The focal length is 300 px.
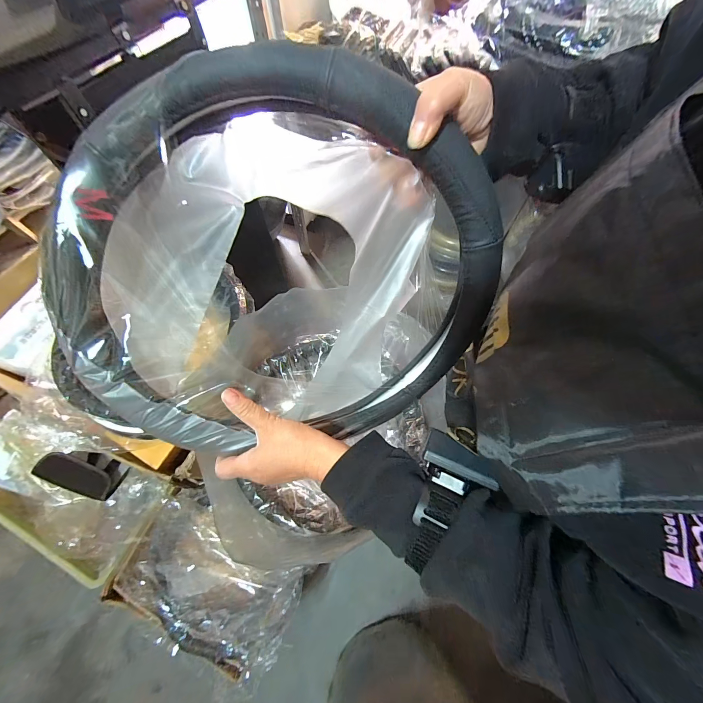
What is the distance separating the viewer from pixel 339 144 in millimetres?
238

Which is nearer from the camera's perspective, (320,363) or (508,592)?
(508,592)

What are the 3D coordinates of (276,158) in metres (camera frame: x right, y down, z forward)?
(-0.060, -0.155, 0.237)

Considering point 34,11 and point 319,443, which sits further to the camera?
point 34,11

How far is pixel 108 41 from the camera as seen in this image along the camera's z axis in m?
0.406

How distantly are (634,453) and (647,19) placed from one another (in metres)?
0.804

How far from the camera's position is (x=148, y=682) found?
89.5 centimetres

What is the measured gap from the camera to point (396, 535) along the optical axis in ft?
0.766

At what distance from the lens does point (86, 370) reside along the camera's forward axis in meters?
0.241

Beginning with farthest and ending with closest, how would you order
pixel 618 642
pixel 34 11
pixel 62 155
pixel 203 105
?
pixel 62 155
pixel 34 11
pixel 203 105
pixel 618 642

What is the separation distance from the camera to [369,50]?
77.4 centimetres

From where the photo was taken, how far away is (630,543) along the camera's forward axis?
0.455 feet

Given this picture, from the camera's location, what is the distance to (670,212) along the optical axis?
12.9 cm

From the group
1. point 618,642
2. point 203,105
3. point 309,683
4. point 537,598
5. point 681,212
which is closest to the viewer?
point 681,212

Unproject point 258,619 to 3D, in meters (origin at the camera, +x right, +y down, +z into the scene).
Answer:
(-0.200, 0.575, 0.637)

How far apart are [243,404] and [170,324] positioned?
9.8 cm

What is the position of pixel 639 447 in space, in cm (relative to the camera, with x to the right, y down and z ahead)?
(13.2, 4.4, 13.6)

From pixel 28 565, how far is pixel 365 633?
3.778 ft

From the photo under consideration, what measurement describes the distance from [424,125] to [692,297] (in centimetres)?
18.4

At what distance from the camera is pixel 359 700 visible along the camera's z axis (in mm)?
642

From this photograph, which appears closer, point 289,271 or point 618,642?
point 618,642

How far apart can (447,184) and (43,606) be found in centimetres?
160.6

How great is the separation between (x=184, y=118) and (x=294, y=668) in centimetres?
130.6
